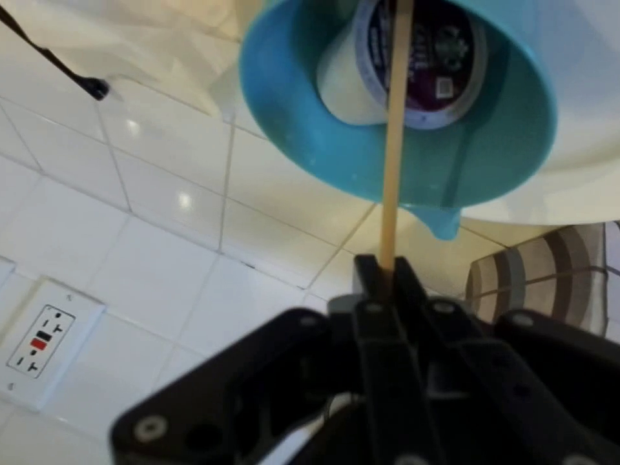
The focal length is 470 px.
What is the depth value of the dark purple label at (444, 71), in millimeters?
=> approx. 142 millimeters
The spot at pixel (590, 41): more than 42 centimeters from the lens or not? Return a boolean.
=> false
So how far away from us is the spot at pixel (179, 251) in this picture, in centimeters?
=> approx. 53.8 centimeters
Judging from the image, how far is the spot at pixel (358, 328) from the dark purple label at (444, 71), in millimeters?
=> approx. 81 millimeters
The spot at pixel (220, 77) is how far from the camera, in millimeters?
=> approx. 232 millimeters
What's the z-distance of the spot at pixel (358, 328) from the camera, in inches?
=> approx. 4.6 inches
